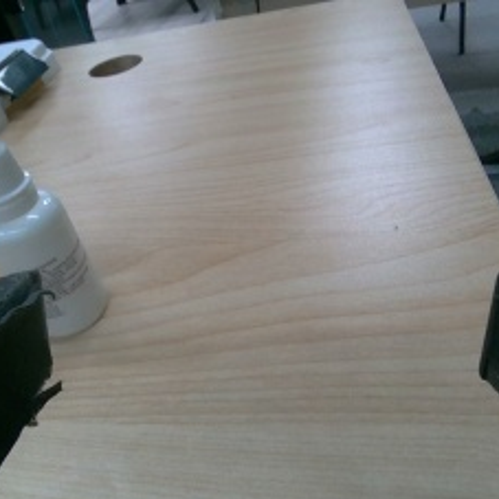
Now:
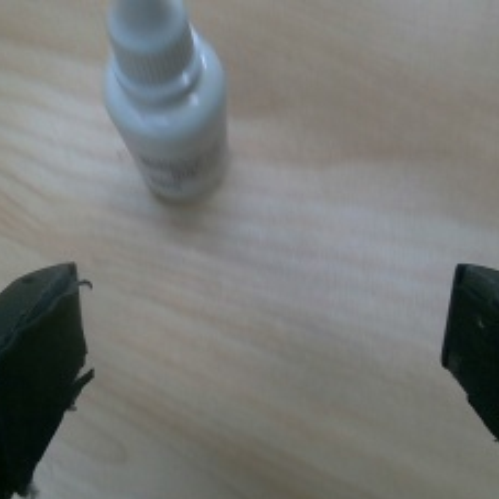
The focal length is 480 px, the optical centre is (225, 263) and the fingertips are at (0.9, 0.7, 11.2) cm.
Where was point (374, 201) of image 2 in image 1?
[232, 286]
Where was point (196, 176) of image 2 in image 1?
[71, 296]
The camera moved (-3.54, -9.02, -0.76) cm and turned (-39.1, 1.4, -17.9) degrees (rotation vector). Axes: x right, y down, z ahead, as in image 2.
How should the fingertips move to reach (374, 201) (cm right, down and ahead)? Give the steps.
Same point in image 1: (232, 286)
Lens distortion: small
Corrected for the turn = (232, 286) rotated by (39.1, -1.4, 17.9) degrees = (272, -84)
Disparity in y = -84 − 201 = -285 px
Pixels from centre = -84 − 263 = -347 px
Depth = (focal length × move down − pixels from centre × move ahead) ÷ disparity = (480 × (-9.02) − (-347) × (-0.76)) ÷ (-285) = (-4329.6 − 263.72) ÷ (-285) = -4593.32 ÷ (-285) = 16.1 cm
Right of the camera = (x − centre x) × depth ÷ focal length = (374 − 225) × 16.1 ÷ 480 = 5.0 cm
Down from the camera = (y − centre y) × depth ÷ focal length = (201 − 263) × 16.1 ÷ 480 = -2.1 cm
Offset = (right, down, depth) − fingertips = (5.0, -2.1, 16.1) − (0.9, 0.7, 11.2) = (4.1, -2.8, 4.9) cm
Between the fingers? no
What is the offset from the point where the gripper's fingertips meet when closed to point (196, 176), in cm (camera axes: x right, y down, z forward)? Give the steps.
Same point in image 1: (71, 296)
Lens distortion: small
Corrected for the turn = (71, 296) rotated by (39.1, -1.4, 17.9) degrees = (73, -144)
Disparity in y = -144 − 176 = -320 px
Pixels from centre = -144 − 263 = -407 px
Depth = (focal length × move down − pixels from centre × move ahead) ÷ disparity = (480 × (-9.02) − (-407) × (-0.76)) ÷ (-320) = (-4329.6 − 309.32) ÷ (-320) = -4638.92 ÷ (-320) = 14.5 cm
Right of the camera = (x − centre x) × depth ÷ focal length = (196 − 225) × 14.5 ÷ 480 = -0.9 cm
Down from the camera = (y − centre y) × depth ÷ focal length = (176 − 263) × 14.5 ÷ 480 = -2.6 cm
Offset = (right, down, depth) − fingertips = (-0.9, -2.6, 14.5) − (0.9, 0.7, 11.2) = (-1.8, -3.3, 3.3) cm
Between the fingers? no
